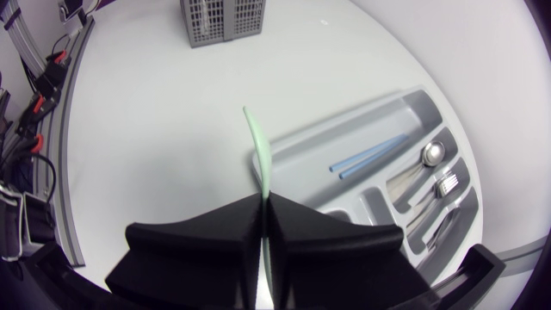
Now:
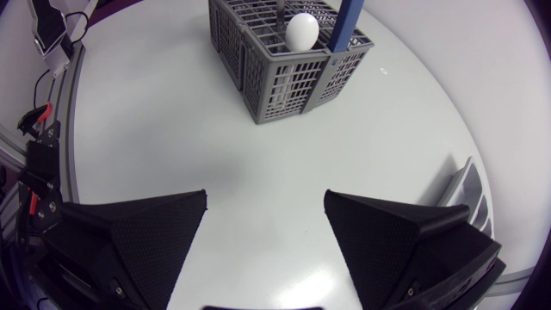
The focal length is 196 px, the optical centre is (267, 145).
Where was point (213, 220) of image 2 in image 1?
[145, 100]
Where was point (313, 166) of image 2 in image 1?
[225, 69]
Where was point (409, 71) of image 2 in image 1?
[358, 27]
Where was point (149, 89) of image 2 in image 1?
[133, 39]
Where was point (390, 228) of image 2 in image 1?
on the gripper
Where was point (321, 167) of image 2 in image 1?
[232, 70]
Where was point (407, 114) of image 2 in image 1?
[341, 50]
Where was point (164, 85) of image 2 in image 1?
[142, 36]
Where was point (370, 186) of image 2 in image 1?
[277, 86]
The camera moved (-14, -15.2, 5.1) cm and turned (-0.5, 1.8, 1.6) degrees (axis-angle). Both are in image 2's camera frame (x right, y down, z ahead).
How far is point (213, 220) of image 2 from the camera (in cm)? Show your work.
Match in image 1: (145, 100)
Lens distortion: too large to triangulate
Depth by eye: about 20.1 cm
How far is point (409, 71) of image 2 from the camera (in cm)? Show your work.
Match in image 1: (358, 27)
Lens distortion: too large to triangulate
Depth by eye: about 39.1 cm
